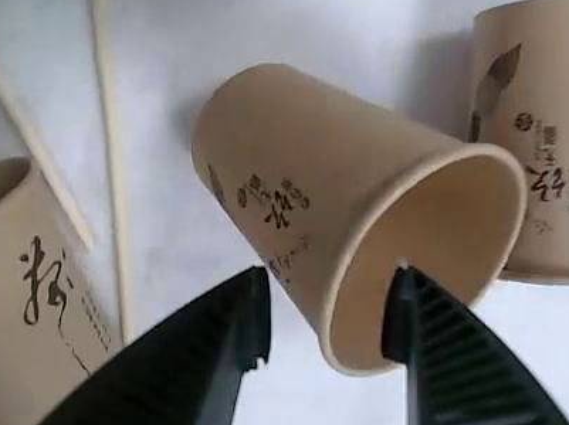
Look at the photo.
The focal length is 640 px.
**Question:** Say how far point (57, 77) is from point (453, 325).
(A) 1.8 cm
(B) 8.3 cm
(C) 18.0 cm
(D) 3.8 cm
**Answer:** C

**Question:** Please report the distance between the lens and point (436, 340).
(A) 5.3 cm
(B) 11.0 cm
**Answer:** B

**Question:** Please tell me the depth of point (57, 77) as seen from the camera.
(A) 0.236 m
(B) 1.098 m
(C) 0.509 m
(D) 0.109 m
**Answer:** A

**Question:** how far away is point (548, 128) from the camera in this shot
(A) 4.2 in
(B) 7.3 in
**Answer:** B

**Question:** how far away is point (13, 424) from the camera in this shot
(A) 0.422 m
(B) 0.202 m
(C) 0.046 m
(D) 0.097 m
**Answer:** B

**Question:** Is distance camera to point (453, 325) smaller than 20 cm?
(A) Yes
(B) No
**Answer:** A

